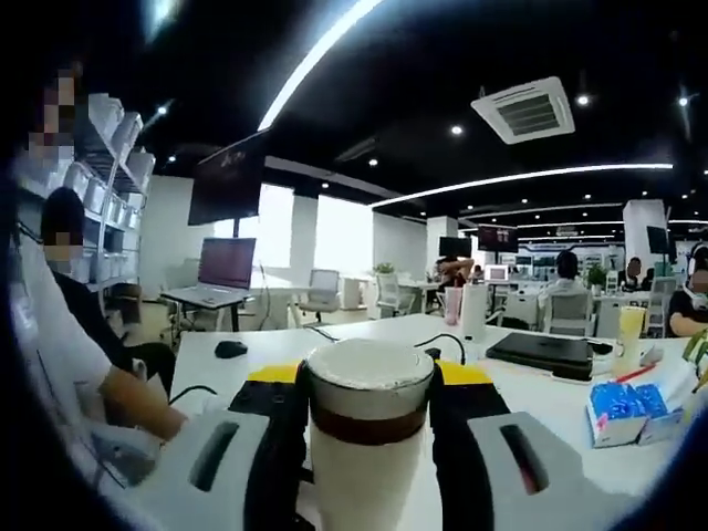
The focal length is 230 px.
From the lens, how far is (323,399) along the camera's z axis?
3.20 inches

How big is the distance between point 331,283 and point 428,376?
133.22 inches

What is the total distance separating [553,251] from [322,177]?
6.013 metres

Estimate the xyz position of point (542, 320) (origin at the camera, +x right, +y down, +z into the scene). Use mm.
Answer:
(1855, 669, 1888)

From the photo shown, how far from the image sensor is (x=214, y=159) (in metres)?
0.899

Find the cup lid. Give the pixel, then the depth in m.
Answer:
[367,382], 0.081 m

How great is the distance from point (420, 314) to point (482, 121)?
254.2 cm

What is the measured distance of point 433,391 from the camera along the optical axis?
0.290 ft

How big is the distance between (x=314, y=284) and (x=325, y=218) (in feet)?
7.707

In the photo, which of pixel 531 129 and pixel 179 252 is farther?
pixel 179 252

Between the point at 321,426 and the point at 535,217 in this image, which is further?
the point at 535,217

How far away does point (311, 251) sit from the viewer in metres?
5.045

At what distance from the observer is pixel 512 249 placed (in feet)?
8.697

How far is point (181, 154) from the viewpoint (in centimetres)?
300.4

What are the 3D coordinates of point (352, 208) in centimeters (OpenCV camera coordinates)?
(-37.5, -124.2, 588.9)

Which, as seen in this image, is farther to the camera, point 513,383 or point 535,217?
point 535,217

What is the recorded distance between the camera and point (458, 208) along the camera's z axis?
5986 millimetres

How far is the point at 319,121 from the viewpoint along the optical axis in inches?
108.68
